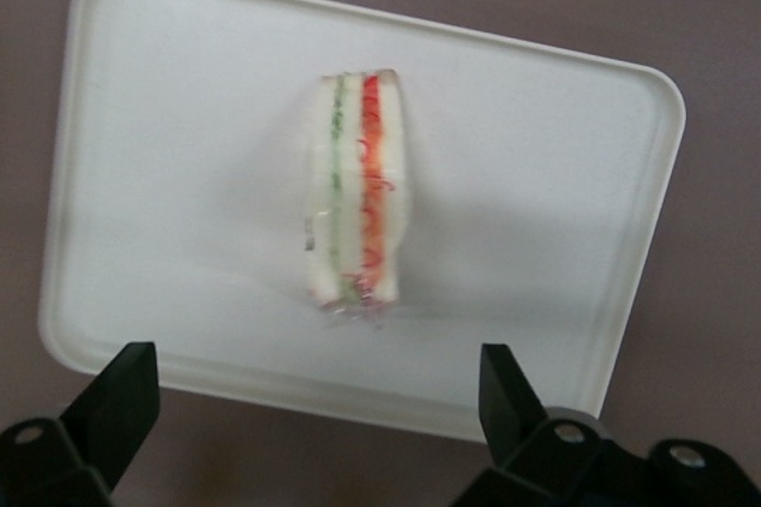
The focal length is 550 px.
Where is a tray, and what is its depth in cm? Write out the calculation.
Location: (177, 182)
Opposite edges: (55, 156), (640, 276)
Size in the image = √((640 - 55)² + (276 - 156)²) = 597 px
True size ≈ 38.9 cm
Depth = focal length · true size / size in the image = 550 · 38.9 / 597 = 35.8 cm
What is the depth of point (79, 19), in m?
0.332
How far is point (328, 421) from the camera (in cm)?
38.1
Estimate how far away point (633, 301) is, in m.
0.366
